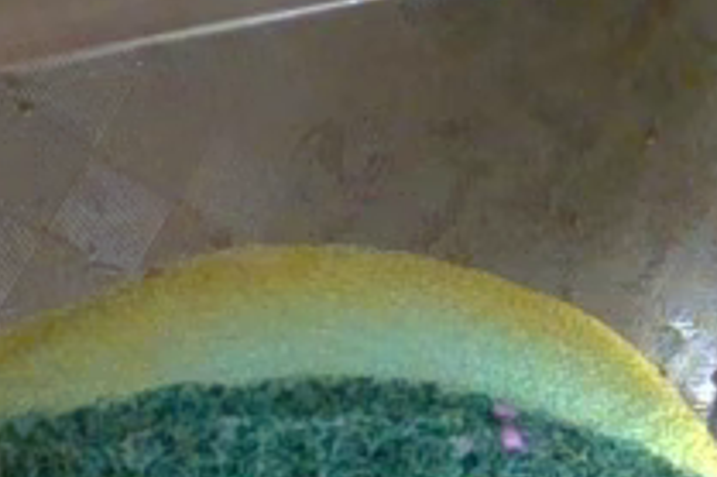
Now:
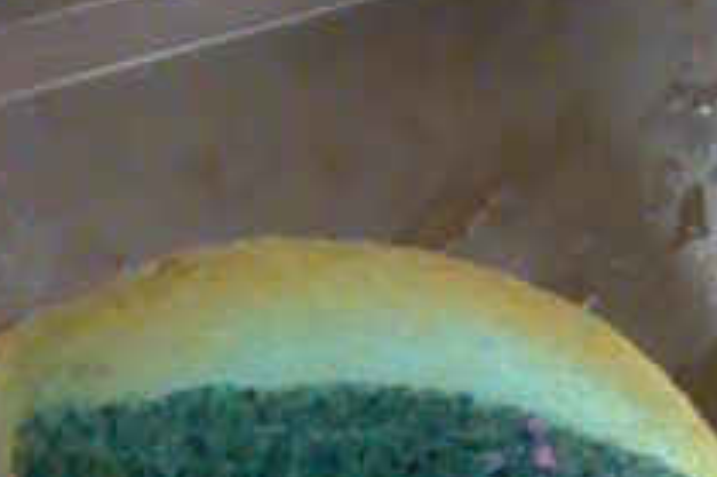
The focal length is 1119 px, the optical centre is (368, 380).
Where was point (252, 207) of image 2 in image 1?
[371, 194]
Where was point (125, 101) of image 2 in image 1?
[240, 62]
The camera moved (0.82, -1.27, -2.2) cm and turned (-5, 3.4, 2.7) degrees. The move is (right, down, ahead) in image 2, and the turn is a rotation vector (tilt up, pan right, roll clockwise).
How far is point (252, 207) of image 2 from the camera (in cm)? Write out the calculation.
In image 1: (371, 194)
Lens distortion: small
Corrected for the turn = (371, 194) rotated by (5, -3.4, -2.7) degrees = (293, 93)
Disparity in y = 93 - 207 = -114 px
Pixels from centre = 93 - 380 = -287 px
Depth = (focal length * move down - pixels from centre * move ahead) / disparity = (1119 * (-1.27) - (-287) * (-2.2)) / (-114) = (-1421.13 - 631.4) / (-114) = -2052.53 / (-114) = 18.0 cm
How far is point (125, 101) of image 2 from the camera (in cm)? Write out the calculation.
In image 1: (240, 62)
Lens distortion: small
Corrected for the turn = (240, 62) rotated by (5, -3.4, -2.7) degrees = (150, -42)
Disparity in y = -42 - 101 = -143 px
Pixels from centre = -42 - 380 = -422 px
Depth = (focal length * move down - pixels from centre * move ahead) / disparity = (1119 * (-1.27) - (-422) * (-2.2)) / (-143) = (-1421.13 - 928.4) / (-143) = -2349.53 / (-143) = 16.4 cm
